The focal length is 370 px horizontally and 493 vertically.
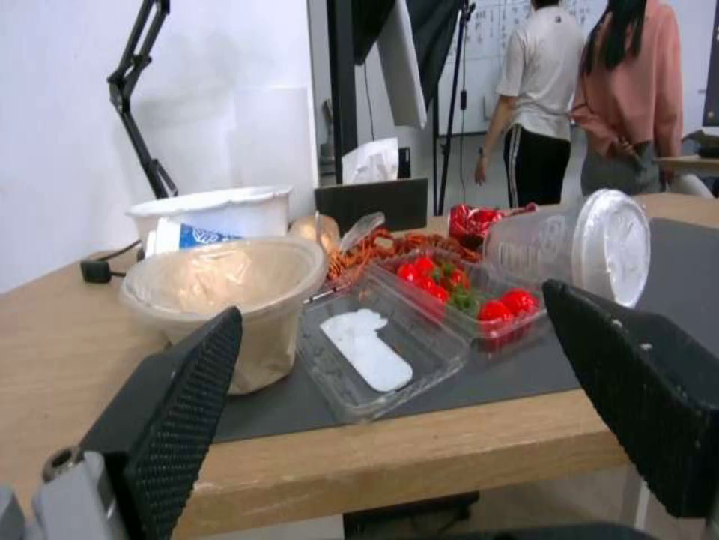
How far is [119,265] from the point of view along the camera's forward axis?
2.172ft

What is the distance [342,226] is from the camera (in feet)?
2.39

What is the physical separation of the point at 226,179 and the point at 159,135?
148mm

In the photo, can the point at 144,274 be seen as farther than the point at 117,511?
Yes

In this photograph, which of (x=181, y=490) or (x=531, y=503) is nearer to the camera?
(x=181, y=490)

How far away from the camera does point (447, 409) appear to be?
0.24 m

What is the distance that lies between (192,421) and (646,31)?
2.10 m

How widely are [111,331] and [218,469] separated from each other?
0.28 meters

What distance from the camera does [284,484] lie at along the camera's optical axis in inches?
7.78

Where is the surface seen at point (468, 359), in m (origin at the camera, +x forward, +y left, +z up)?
(0.286, -0.083, -0.048)

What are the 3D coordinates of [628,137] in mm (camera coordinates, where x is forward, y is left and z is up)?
(1690, -1231, 491)

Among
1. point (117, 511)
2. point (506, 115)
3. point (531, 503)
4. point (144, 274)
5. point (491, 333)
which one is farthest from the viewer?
point (506, 115)

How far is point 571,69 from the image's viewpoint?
199.7 centimetres

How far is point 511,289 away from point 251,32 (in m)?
0.68

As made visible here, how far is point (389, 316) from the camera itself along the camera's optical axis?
1.121 ft

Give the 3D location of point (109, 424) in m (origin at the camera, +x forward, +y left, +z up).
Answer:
(0.073, 0.051, -0.022)

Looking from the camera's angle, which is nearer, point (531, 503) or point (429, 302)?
point (429, 302)

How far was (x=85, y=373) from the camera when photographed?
0.32 metres

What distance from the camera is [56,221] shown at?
76.3 centimetres

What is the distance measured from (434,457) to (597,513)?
1.26 m

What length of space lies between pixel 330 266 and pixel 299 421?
23.0cm

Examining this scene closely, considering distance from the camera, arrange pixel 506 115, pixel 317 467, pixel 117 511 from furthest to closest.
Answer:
pixel 506 115
pixel 317 467
pixel 117 511

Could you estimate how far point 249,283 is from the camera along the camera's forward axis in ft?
1.19
